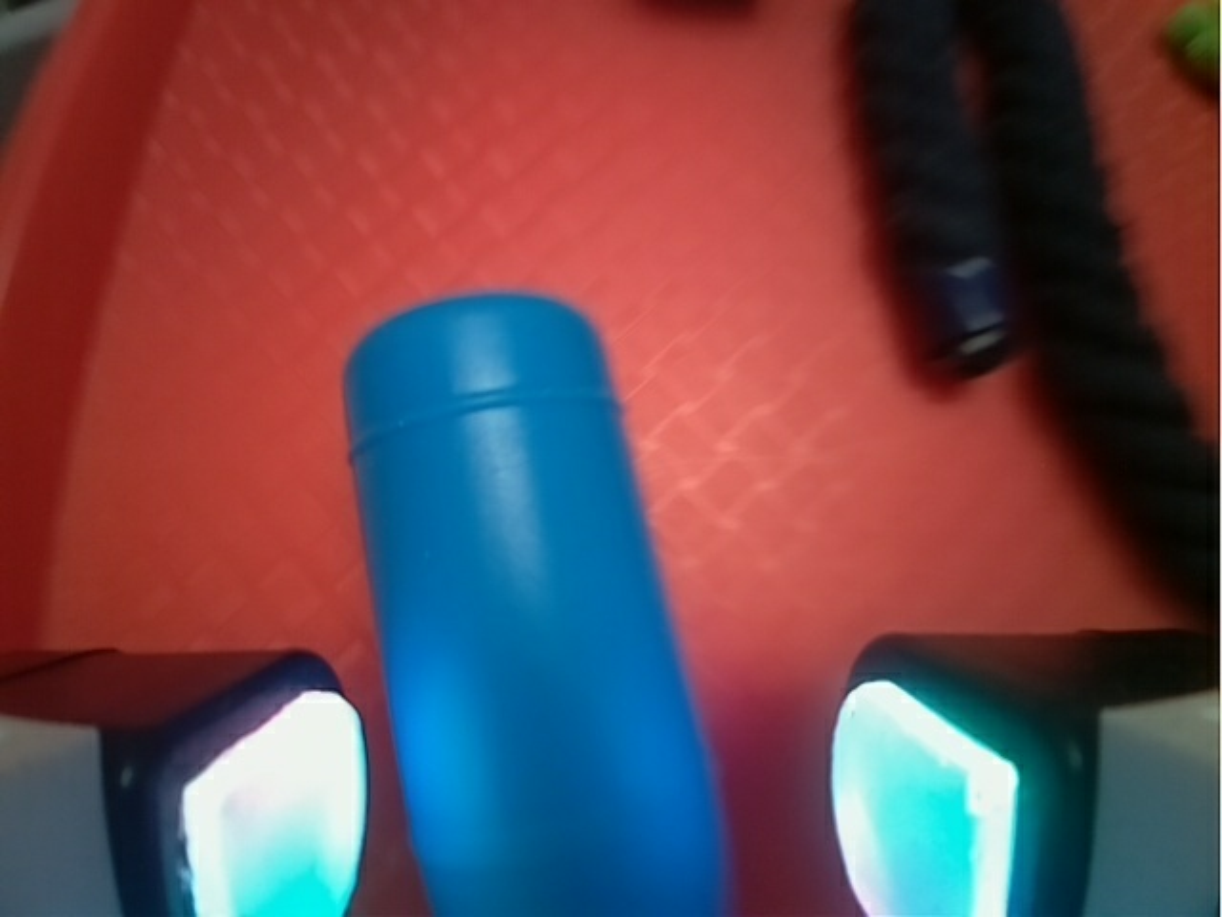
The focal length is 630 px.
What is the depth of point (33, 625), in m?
0.091
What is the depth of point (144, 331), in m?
0.104
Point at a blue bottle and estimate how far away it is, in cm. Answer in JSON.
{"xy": [558, 782], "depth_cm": 6.1}
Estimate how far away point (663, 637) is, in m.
0.071
